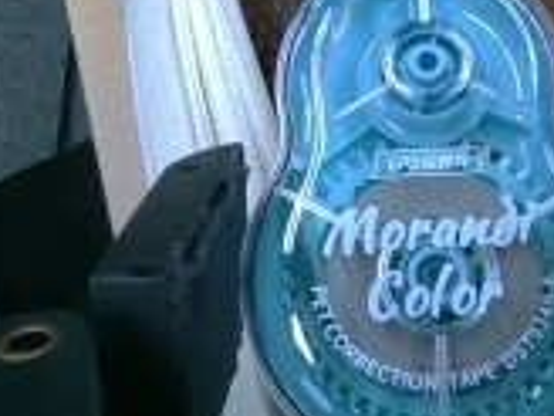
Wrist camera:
**hey which is further back, the point at (190, 52) or the point at (403, 69)**
the point at (190, 52)

**Any teal correction tape in view?**
yep

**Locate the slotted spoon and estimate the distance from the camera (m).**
not in frame

